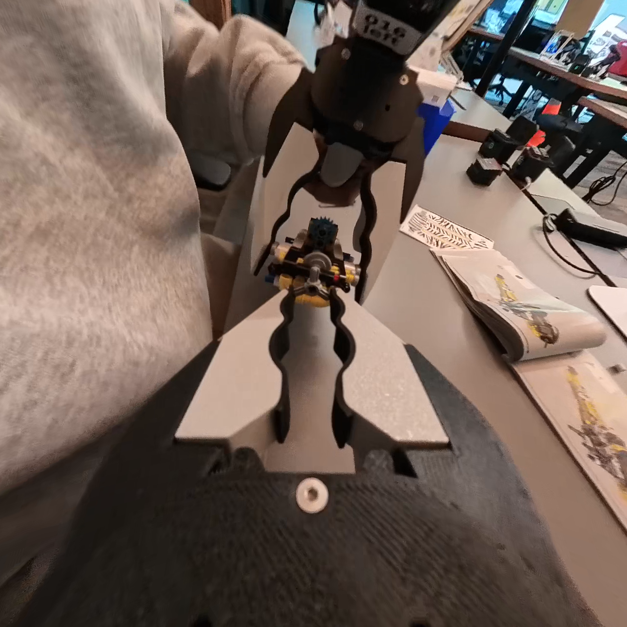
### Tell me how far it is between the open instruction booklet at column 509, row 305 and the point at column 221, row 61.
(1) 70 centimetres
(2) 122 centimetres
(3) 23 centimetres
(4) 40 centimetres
(4) 40 centimetres

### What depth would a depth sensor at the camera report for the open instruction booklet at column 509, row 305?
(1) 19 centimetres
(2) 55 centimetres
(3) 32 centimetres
(3) 32 centimetres

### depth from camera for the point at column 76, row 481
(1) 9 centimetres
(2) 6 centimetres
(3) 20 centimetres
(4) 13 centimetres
(4) 13 centimetres

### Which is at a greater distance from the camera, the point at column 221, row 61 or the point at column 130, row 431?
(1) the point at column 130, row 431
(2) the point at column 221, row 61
(2) the point at column 221, row 61

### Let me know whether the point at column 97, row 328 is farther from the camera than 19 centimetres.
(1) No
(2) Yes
(1) No

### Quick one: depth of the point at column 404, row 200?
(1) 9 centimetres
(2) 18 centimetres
(2) 18 centimetres

